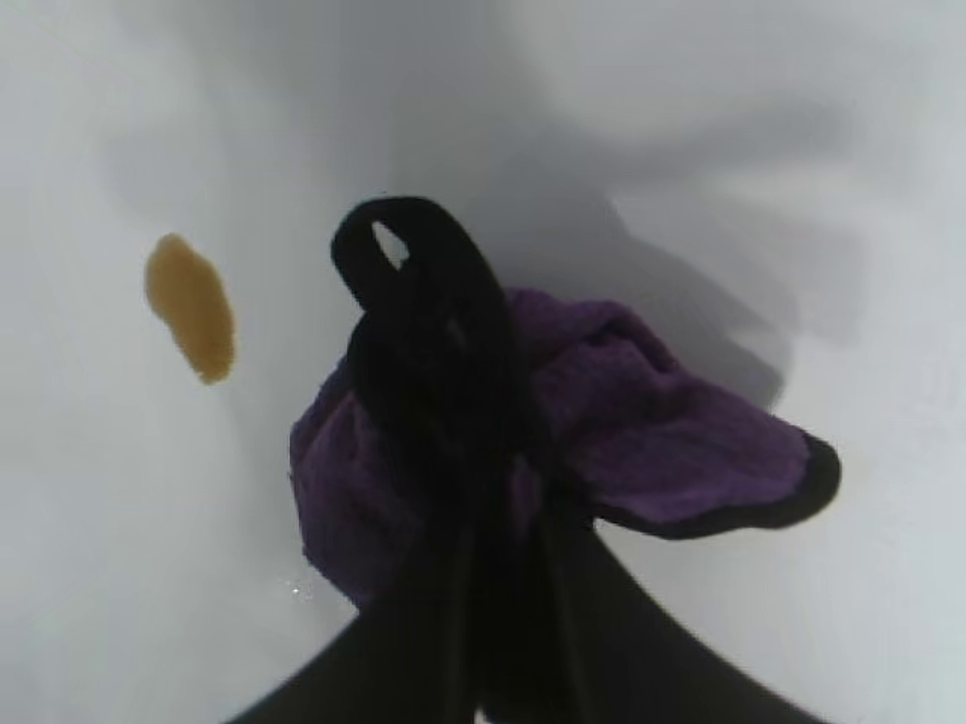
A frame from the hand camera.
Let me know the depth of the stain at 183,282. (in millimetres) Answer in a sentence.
The range from the camera to the stain at 183,282 is 228 millimetres.
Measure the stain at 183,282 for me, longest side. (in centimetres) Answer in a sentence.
The longest measurement of the stain at 183,282 is around 4 centimetres.
